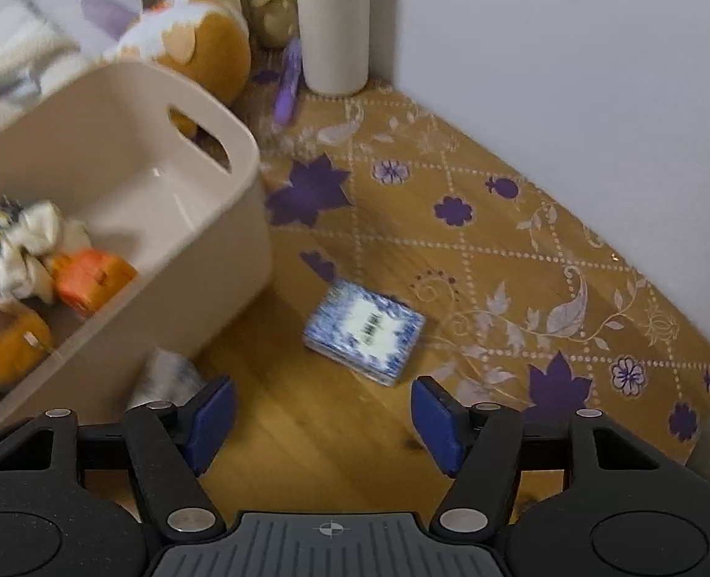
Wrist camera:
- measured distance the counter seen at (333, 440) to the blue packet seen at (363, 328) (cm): 7
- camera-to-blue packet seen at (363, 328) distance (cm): 28
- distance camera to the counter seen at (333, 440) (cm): 27
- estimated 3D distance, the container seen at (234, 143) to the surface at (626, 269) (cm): 31
